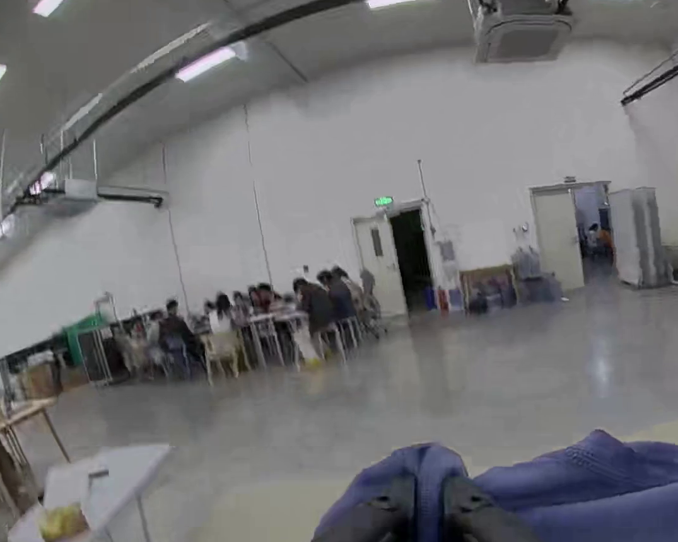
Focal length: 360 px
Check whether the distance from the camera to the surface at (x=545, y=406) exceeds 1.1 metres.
Yes.
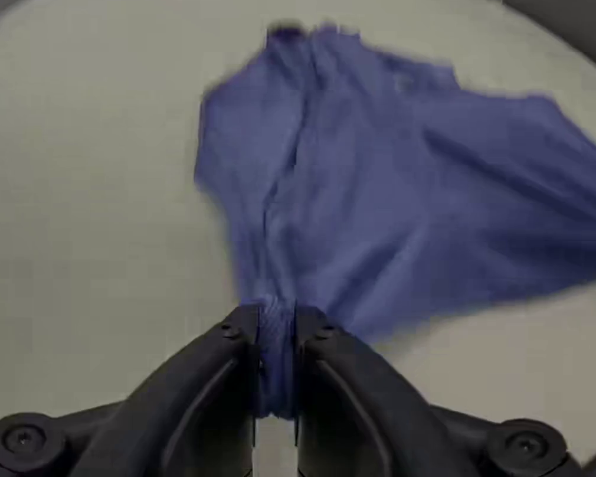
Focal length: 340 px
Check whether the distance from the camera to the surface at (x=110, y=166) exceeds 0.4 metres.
No.
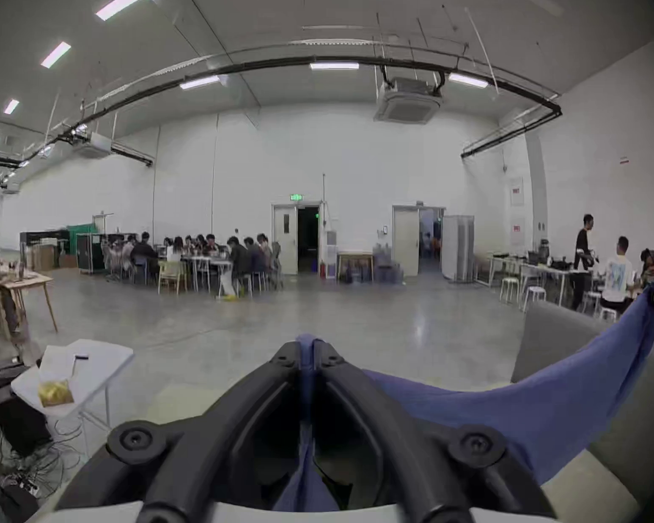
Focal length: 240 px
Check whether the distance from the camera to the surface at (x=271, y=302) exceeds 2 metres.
Yes.
